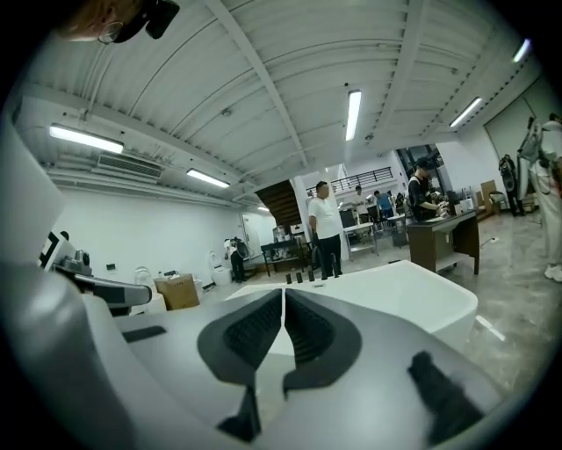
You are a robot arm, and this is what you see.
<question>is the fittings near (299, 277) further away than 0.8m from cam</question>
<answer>Yes</answer>
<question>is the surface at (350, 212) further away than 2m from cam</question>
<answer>Yes</answer>
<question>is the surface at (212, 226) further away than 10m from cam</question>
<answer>No</answer>
